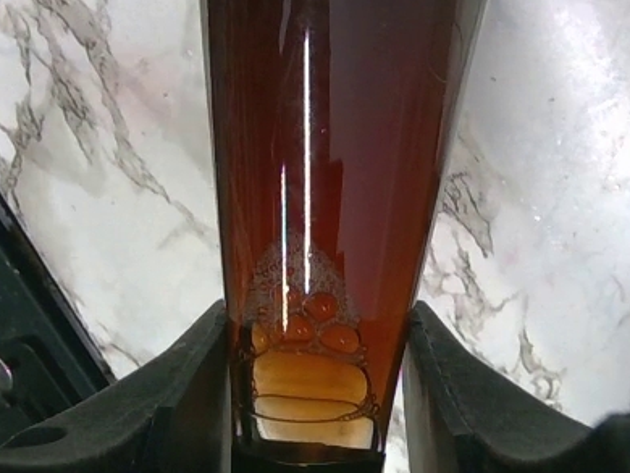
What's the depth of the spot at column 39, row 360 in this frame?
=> About 351 millimetres from the camera.
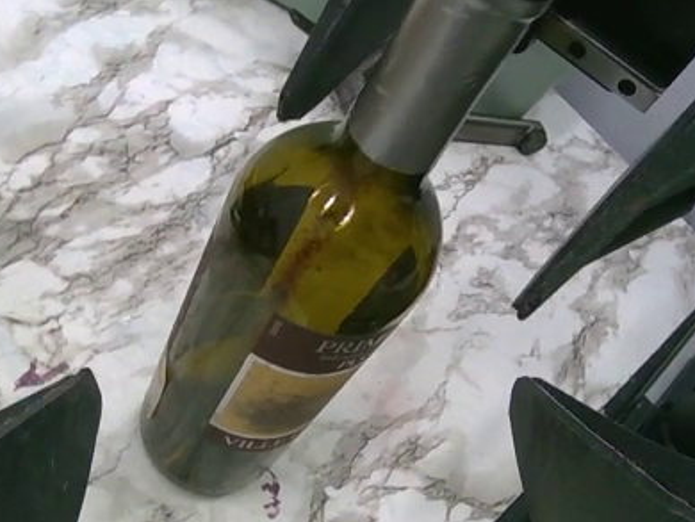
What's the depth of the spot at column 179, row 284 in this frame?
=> About 415 millimetres from the camera.
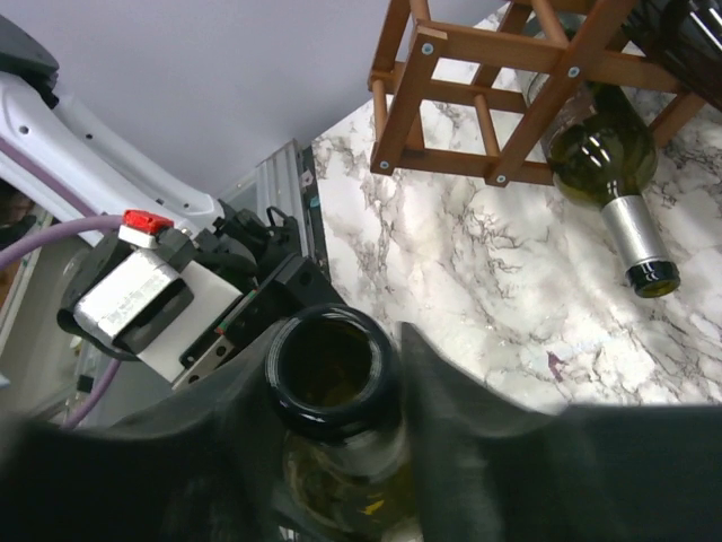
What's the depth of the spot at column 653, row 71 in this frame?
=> About 312 millimetres from the camera.
